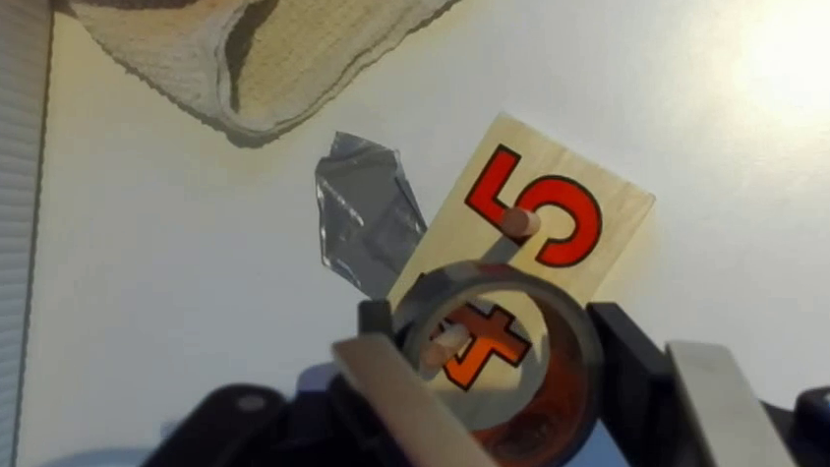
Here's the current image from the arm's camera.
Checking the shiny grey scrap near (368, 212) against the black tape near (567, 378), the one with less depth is the black tape.
